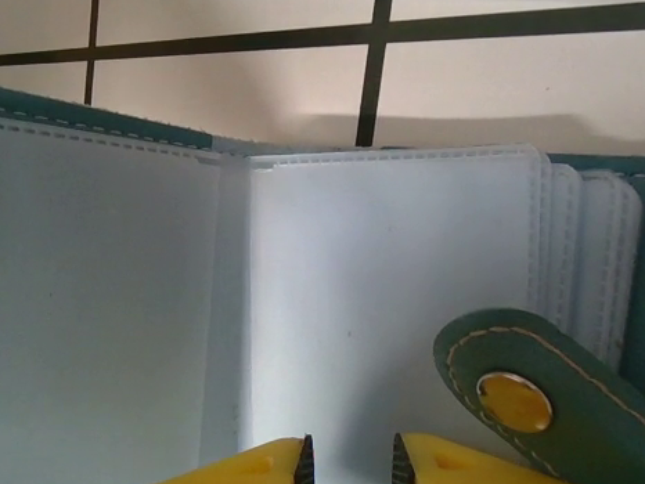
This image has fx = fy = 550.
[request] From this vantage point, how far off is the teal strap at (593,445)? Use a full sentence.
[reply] Looking through the camera, the teal strap at (593,445) is about 0.06 meters away.
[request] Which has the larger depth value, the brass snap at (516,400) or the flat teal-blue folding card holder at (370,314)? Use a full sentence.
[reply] When the brass snap at (516,400) and the flat teal-blue folding card holder at (370,314) are compared by camera distance, the farther is the flat teal-blue folding card holder.
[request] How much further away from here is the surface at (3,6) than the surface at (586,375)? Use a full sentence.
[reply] With the surface at (586,375) set to zero depth, the surface at (3,6) sits at 0.14 meters.
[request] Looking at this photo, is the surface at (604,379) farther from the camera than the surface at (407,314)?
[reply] no
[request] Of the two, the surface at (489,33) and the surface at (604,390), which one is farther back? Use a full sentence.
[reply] Seen from the camera, of the surface at (489,33) and the surface at (604,390) the further one is the surface at (489,33).
